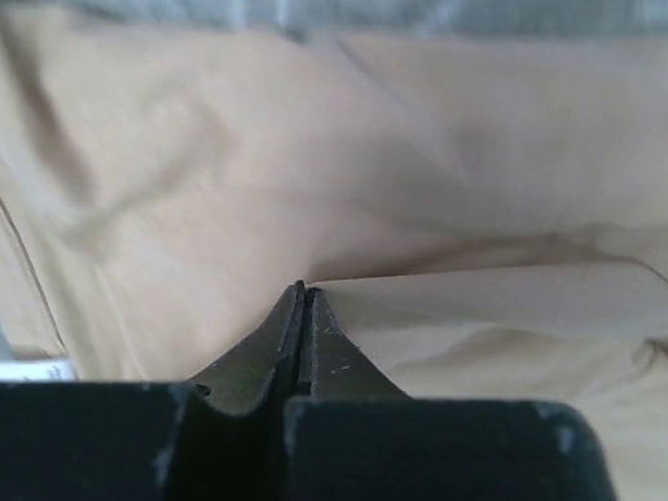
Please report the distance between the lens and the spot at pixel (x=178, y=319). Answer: around 183 mm
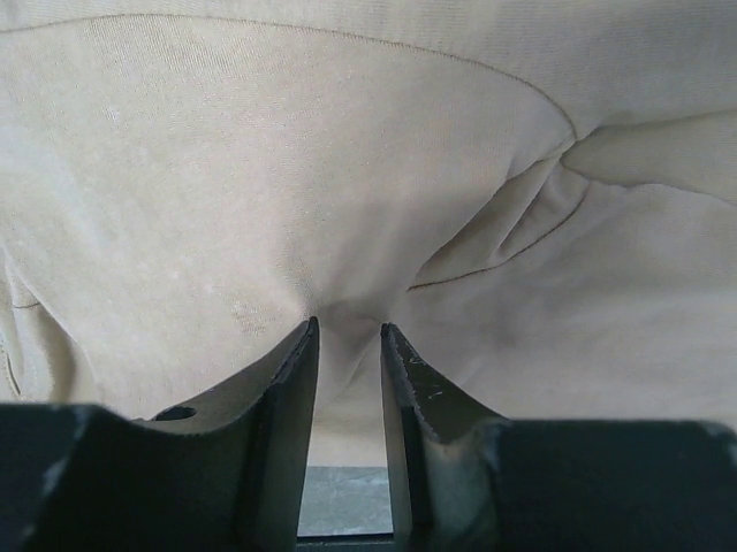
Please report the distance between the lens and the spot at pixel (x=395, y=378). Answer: around 98 mm
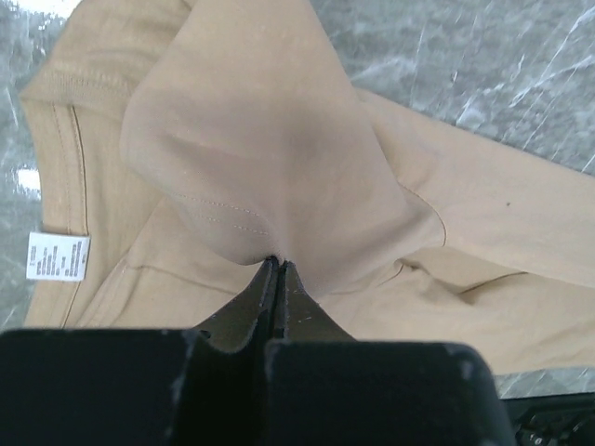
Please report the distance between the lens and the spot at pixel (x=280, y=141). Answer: around 221 mm
